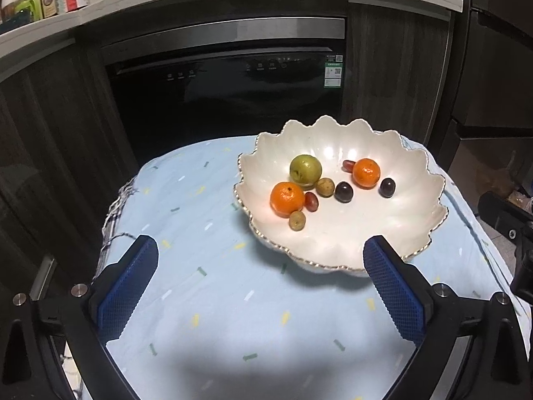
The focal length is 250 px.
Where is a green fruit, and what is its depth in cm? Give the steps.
Position in the image: (305, 169)
Endpoints: (289, 170), (322, 170)
Span in the image = 322 - 289 = 33 px
Real span ≈ 4.6 cm
Depth = focal length × real span / span in the image = 250 × 4.6 / 33 = 34.8 cm
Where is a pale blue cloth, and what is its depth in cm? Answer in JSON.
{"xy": [230, 331], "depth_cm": 21.9}
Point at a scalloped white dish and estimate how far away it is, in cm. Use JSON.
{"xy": [330, 242], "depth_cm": 29.3}
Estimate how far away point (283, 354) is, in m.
0.20
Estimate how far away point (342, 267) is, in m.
0.21
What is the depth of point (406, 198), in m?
0.32
